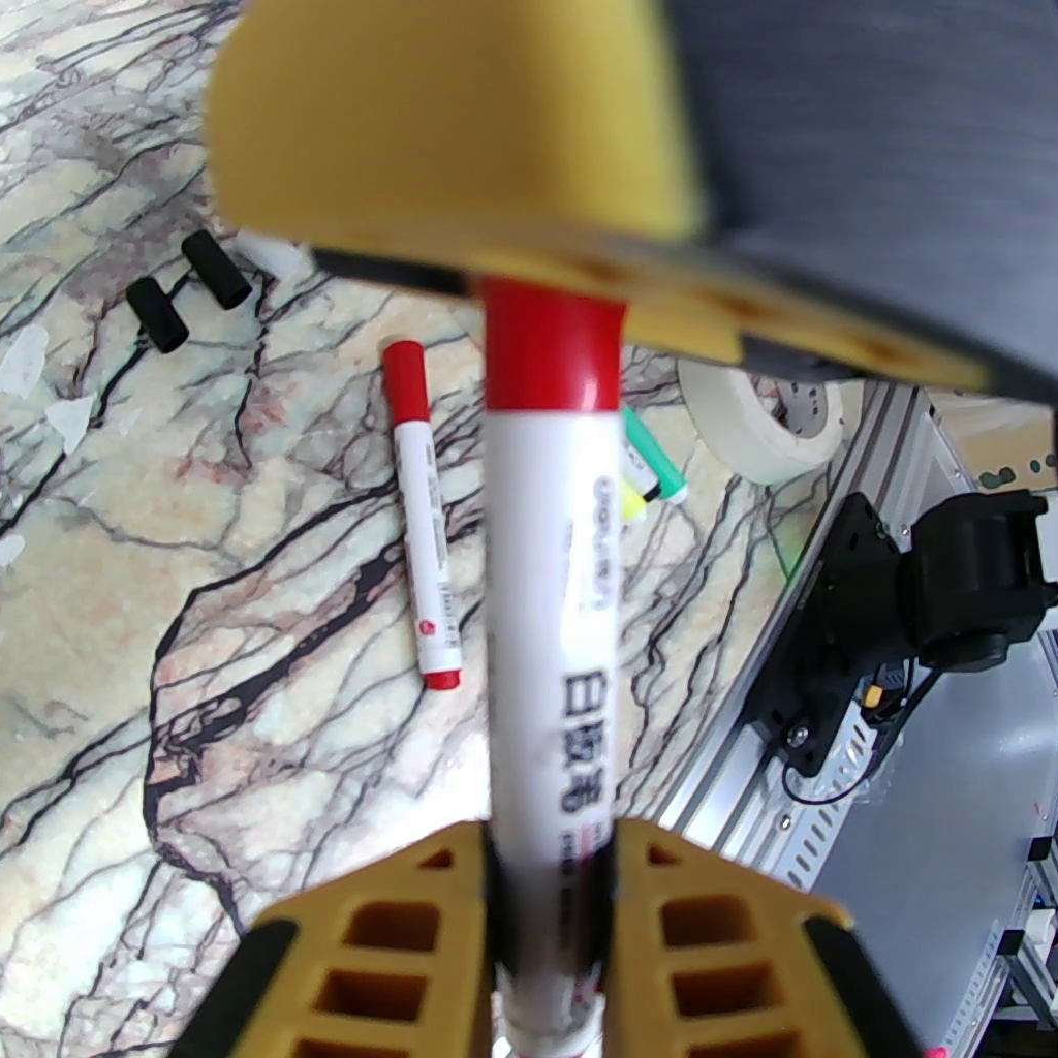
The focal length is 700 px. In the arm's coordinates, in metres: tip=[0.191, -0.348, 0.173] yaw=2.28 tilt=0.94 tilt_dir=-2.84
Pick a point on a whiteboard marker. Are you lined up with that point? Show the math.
Whiteboard marker: pixel (556, 618)
Where the gripper would land, going straight down: (301, 776)
Gap right in the picture ≈ -0.011 m, after correcting for the viewing angle (in raw pixels, the point is right of the landing spot)
Gap up in the picture ≈ 0.024 m
Picture right, in the arm's axes = (cos(yaw), sin(yaw)) = (cos(2.28), sin(2.28)) = (-0.651, 0.759)
Picture up, in the arm's axes = (-sin(yaw), cos(yaw)) = (-0.759, -0.651)
Move = gap right · picture right + gap up · picture up = -0.011 · (-0.651, 0.759) + 0.024 · (-0.759, -0.651) = (-0.011, -0.024) m
Goal = tip + move = (0.191, -0.348) + (-0.011, -0.024) = (0.180, -0.372) m
Distance to move = √((-0.011)² + (-0.024)²) = 0.026 m
Lined up (within 0.02 m)? 0.026 ≥ 0.02, so no
